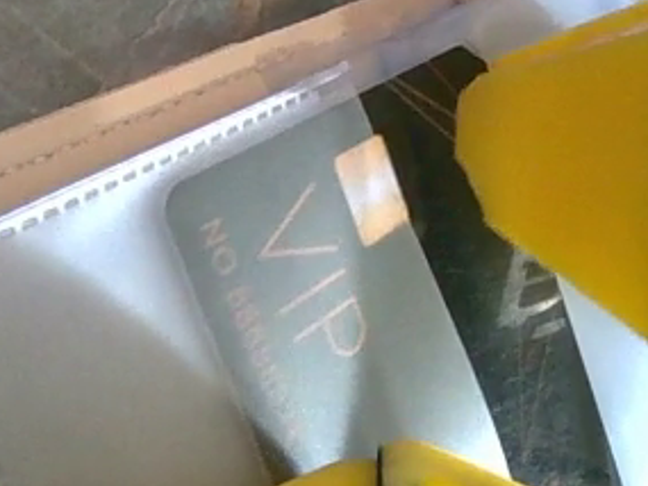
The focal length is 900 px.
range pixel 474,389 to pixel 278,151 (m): 0.04
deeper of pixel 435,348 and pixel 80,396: pixel 435,348
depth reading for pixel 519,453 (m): 0.12
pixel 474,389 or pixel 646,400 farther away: pixel 646,400
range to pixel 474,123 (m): 0.10
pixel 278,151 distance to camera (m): 0.10
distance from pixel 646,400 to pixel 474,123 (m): 0.06
